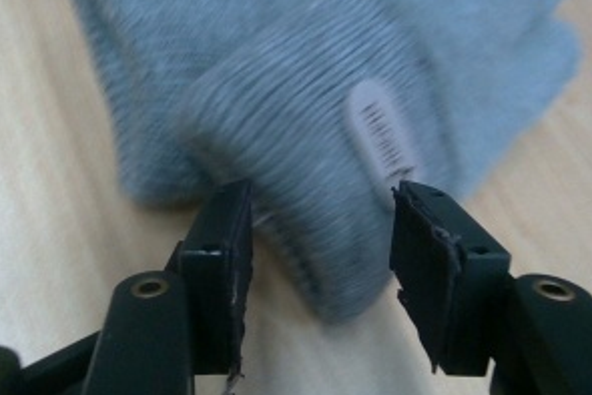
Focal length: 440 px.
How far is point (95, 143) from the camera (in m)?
0.135
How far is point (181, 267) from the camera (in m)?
0.073
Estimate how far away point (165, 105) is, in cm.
10.3
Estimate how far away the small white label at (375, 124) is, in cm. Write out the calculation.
Physical size ≈ 2.4 cm
Endpoints: (358, 86), (400, 179)
Apparent size = √((400 - 358)² + (179 - 86)²) = 102 px
Distance from the camera = focal length · physical size / apparent size = 440 · 2.4 / 102 = 10.4 cm
